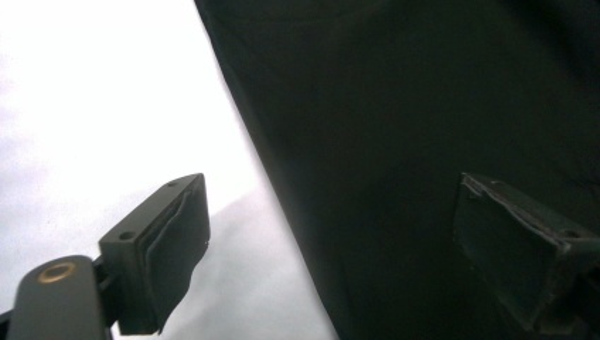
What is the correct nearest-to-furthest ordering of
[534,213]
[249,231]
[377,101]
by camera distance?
[534,213] < [249,231] < [377,101]

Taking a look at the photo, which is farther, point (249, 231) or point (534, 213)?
point (249, 231)

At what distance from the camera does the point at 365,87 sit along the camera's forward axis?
0.520 feet

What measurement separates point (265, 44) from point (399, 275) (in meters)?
0.131

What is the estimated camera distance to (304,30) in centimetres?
16.5

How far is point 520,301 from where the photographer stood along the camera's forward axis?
0.215ft

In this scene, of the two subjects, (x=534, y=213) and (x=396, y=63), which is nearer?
(x=534, y=213)

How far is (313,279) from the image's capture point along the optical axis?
0.124 meters

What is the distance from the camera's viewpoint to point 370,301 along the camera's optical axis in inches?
4.97

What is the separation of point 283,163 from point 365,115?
4.9cm

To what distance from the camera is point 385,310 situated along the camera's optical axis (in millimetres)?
126

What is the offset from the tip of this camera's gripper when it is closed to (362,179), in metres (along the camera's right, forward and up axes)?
(0.020, 0.029, 0.003)

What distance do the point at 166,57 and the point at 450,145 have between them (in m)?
0.148

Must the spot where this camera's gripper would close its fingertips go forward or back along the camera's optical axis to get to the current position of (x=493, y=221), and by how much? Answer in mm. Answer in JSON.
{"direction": "back", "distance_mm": 38}

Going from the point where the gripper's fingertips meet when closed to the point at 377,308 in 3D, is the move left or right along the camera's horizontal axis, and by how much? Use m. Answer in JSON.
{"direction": "right", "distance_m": 0.022}

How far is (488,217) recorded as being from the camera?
77mm

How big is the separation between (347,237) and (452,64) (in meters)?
0.113

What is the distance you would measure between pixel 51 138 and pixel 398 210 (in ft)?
0.513

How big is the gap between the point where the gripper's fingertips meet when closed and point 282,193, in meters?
0.027

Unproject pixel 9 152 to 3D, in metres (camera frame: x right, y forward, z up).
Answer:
(-0.123, 0.128, 0.008)

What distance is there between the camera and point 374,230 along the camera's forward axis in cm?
13.6

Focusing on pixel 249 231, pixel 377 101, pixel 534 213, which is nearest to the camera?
pixel 534 213

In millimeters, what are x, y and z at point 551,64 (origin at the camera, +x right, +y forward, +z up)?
(143, 173, 60)

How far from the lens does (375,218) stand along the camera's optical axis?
0.138 metres

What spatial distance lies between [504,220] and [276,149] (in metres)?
0.093

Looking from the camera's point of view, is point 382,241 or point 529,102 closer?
point 382,241

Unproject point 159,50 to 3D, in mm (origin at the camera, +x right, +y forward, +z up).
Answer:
(-70, 152, 60)
